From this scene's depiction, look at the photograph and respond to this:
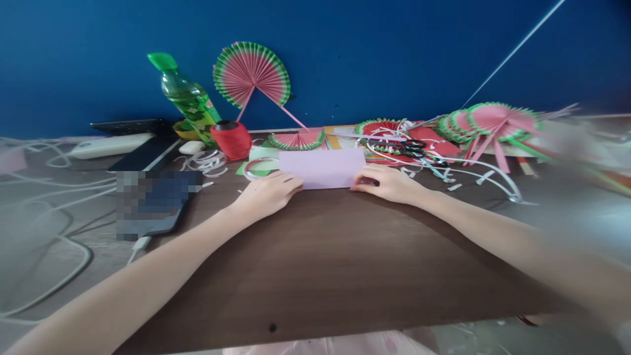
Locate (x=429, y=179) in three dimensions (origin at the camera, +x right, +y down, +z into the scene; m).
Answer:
(0.230, 0.002, 0.303)

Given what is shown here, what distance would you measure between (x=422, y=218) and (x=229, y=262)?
0.288m

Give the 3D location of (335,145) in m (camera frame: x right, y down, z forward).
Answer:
(0.062, -0.109, 0.381)

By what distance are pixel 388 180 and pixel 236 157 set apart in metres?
0.301

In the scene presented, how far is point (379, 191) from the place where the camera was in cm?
25.7

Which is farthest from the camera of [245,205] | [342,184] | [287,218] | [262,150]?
[262,150]

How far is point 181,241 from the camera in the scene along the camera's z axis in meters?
0.179

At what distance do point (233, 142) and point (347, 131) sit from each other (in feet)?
0.925

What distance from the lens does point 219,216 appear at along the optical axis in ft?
0.673

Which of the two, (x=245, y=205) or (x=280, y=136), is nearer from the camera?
(x=245, y=205)

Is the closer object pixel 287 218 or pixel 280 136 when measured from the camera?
pixel 287 218

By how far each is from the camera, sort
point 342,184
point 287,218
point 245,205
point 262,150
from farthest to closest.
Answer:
1. point 262,150
2. point 342,184
3. point 287,218
4. point 245,205

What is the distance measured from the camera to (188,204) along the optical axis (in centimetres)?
26.8

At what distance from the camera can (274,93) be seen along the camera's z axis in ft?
1.105

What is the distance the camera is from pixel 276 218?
0.248 meters

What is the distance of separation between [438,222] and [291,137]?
363 millimetres

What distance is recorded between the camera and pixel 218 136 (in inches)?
11.62

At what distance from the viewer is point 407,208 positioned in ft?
0.845

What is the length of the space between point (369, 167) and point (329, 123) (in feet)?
1.851

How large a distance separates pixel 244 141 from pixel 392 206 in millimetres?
321

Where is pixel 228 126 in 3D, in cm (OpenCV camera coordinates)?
(-15.1, -12.9, 29.2)

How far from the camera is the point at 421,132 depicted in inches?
15.39

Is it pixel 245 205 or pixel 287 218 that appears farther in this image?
pixel 287 218
